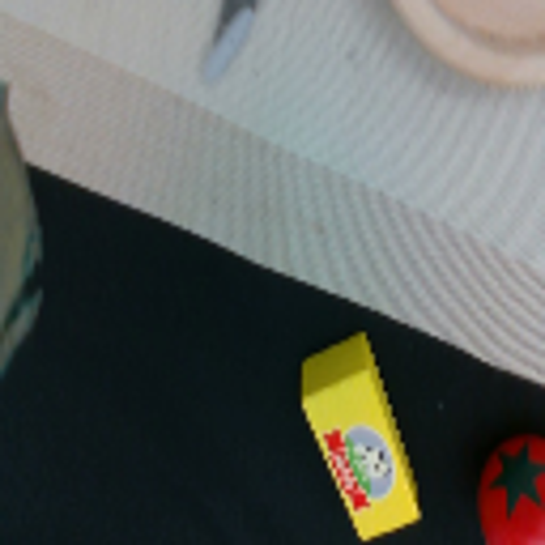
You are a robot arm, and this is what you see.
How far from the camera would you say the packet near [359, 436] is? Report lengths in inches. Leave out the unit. 10.4
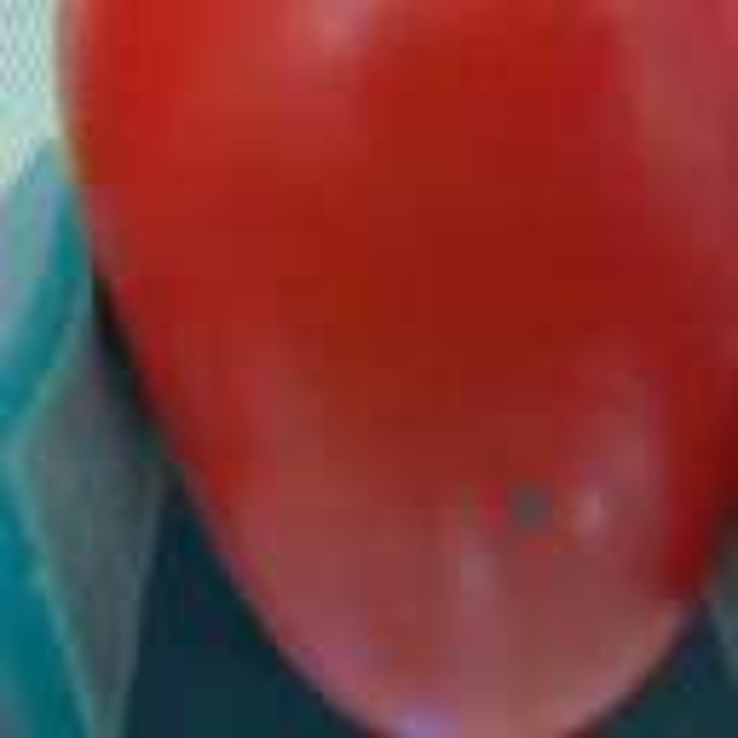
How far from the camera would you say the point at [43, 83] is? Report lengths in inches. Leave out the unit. 5.3
